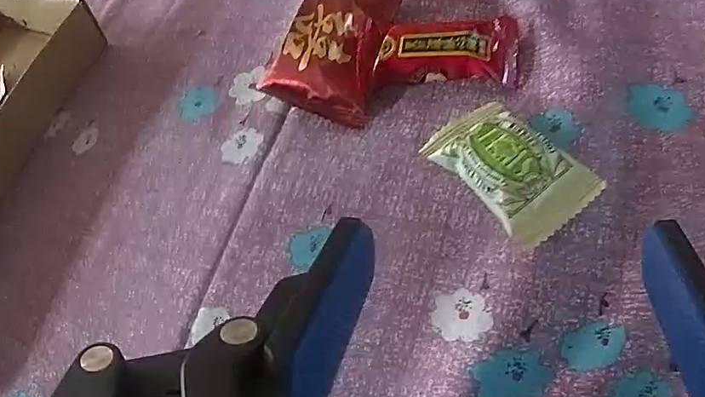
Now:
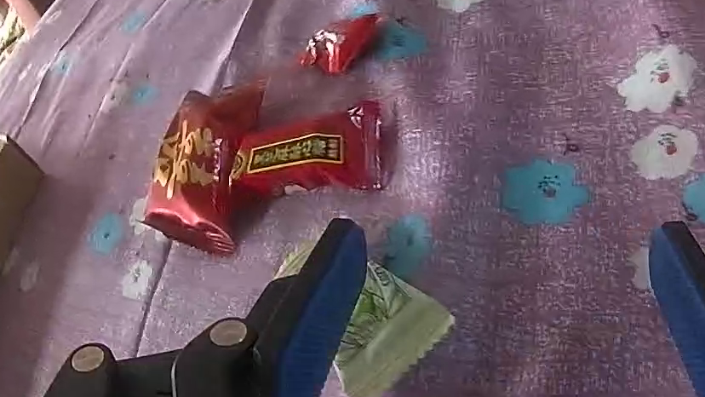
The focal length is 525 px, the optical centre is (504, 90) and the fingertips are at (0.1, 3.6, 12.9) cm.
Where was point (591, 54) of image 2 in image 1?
[691, 16]
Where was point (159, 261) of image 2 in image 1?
[272, 130]
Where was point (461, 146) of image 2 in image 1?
[596, 63]
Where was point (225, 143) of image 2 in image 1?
[367, 29]
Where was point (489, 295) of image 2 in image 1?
[620, 175]
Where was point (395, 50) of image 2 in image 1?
out of view
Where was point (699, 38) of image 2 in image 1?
out of view
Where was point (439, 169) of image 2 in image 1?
[581, 77]
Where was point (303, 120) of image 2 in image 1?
[441, 23]
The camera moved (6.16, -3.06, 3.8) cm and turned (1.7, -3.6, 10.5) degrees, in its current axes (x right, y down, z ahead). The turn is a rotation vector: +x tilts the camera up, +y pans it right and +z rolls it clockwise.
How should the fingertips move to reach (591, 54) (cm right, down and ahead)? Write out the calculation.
Same point in image 1: (691, 16)
Lens distortion: too large to triangulate
Estimated depth ≈ 18.4 cm
Right of the camera = (x - centre x) * depth / focal length = (591 - 504) * 18.4 / 525 = 3.0 cm
Down from the camera = (y - centre y) * depth / focal length = (54 - 90) * 18.4 / 525 = -1.3 cm
From the fingertips = (right, down, depth) - fingertips = (3.0, -1.3, 18.4) - (0.1, 3.6, 12.9) = (2.9, -4.9, 5.5) cm
Between the fingers? no
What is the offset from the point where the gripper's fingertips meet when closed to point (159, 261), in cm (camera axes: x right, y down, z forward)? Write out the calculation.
Same point in image 1: (272, 130)
Lens distortion: too large to triangulate
Estimated depth ≈ 17.2 cm
Right of the camera ≈ -14.1 cm
Down from the camera ≈ 7.0 cm
From the fingertips = (right, down, depth) - fingertips = (-14.1, 7.0, 17.2) - (0.1, 3.6, 12.9) = (-14.2, 3.4, 4.3) cm
Between the fingers? no
